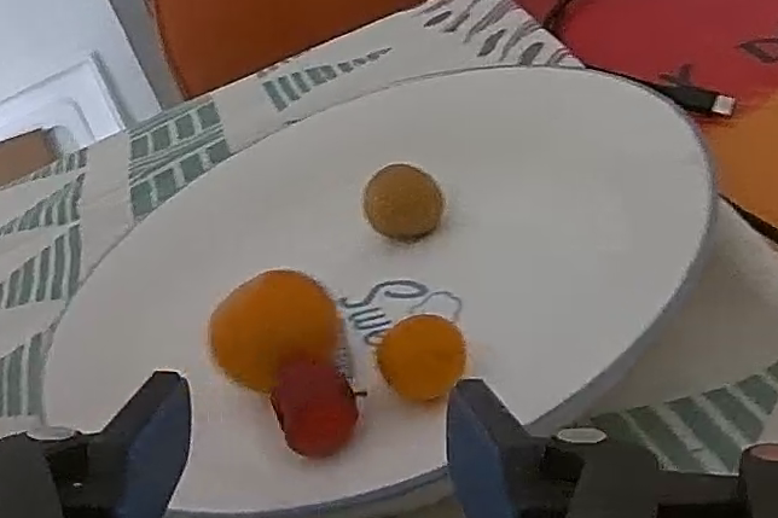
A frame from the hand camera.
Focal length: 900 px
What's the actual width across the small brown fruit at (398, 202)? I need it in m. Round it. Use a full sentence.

The width across the small brown fruit at (398, 202) works out to 0.03 metres.

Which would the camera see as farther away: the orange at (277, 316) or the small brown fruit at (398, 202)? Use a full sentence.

Between the orange at (277, 316) and the small brown fruit at (398, 202), the object deeper in the scene is the small brown fruit.

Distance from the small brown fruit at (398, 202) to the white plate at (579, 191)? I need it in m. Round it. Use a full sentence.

A string stretched from the white plate at (579, 191) to the small brown fruit at (398, 202) would measure 0.06 metres.

